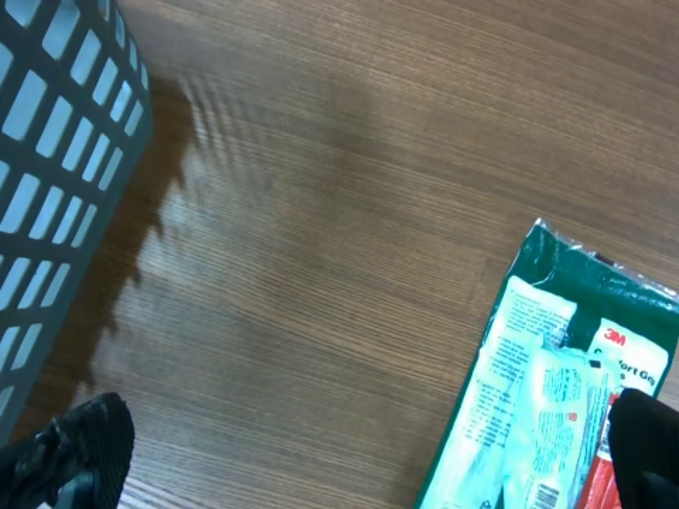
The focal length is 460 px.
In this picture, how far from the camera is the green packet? 12.7 inches
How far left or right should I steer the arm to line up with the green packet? 5.7 inches right
